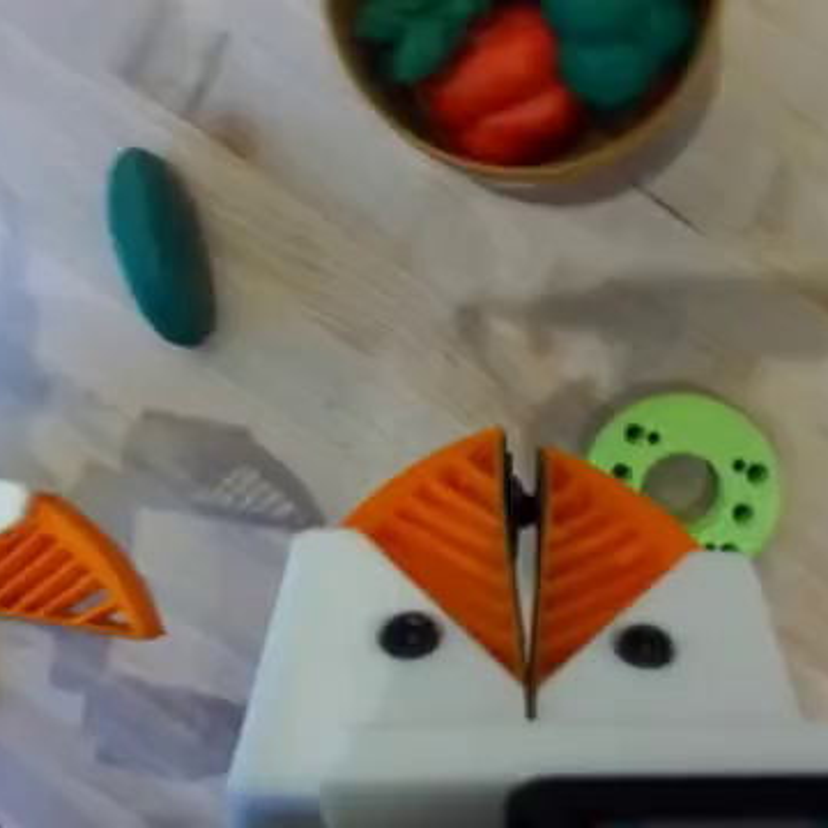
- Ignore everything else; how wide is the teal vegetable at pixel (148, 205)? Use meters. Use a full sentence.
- The teal vegetable at pixel (148, 205) is approximately 0.037 m in width.
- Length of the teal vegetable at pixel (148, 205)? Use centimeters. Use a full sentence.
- Physically, the teal vegetable at pixel (148, 205) is about 8.9 cm in length.
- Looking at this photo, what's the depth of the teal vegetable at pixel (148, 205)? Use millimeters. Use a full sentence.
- The teal vegetable at pixel (148, 205) lies at roughly 369 mm from the camera.
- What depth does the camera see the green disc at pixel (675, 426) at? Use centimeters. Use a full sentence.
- Relative to the camera, the green disc at pixel (675, 426) sits at a depth of 37.9 cm.
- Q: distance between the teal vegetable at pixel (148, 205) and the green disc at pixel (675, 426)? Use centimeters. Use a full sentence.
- Measured in 3D, the distance from the teal vegetable at pixel (148, 205) to the green disc at pixel (675, 426) is 25.2 cm.
